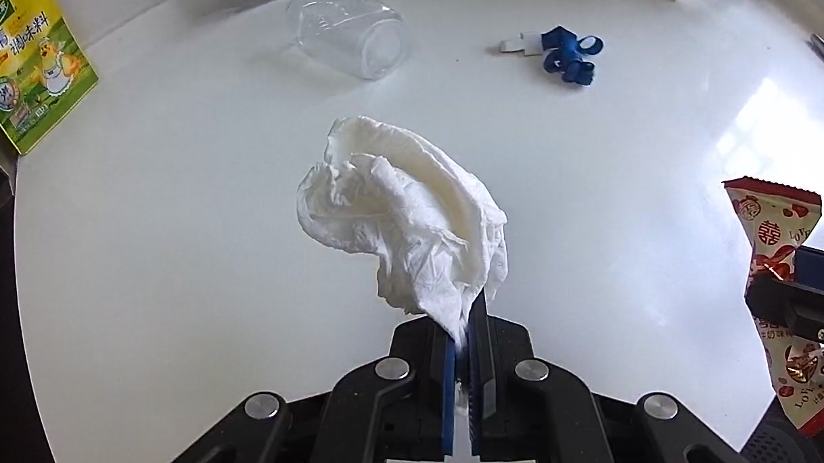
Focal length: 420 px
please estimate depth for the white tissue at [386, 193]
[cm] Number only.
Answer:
10.1
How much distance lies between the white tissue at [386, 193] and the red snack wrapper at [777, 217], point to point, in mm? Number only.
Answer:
146
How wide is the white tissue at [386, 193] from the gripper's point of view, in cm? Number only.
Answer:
3.5
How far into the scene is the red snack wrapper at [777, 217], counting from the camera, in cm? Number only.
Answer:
12.8
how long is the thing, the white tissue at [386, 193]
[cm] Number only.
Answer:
6.0
